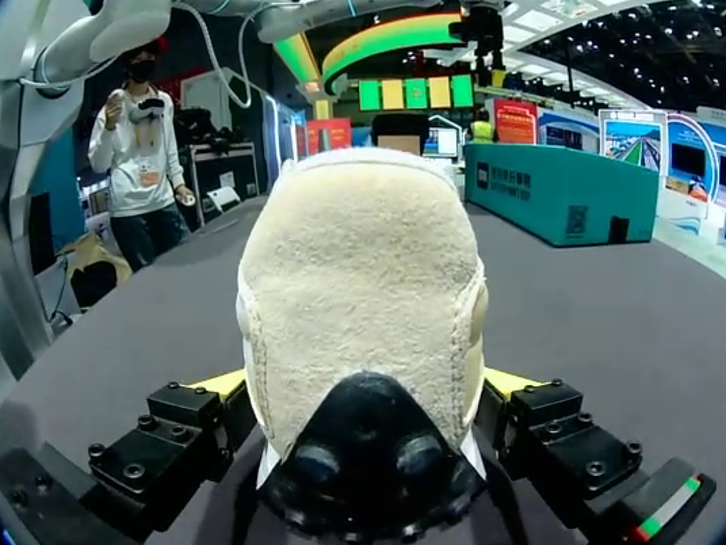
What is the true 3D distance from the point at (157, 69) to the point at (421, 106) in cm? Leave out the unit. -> 539
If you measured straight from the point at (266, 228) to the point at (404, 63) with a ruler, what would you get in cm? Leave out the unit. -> 703
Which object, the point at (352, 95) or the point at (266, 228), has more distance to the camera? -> point at (352, 95)
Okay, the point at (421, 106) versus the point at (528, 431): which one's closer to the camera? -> point at (528, 431)
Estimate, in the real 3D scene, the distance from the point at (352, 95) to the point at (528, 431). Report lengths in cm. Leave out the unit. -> 687
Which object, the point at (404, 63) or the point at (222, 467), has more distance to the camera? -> point at (404, 63)
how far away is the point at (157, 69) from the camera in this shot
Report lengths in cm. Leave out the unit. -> 317
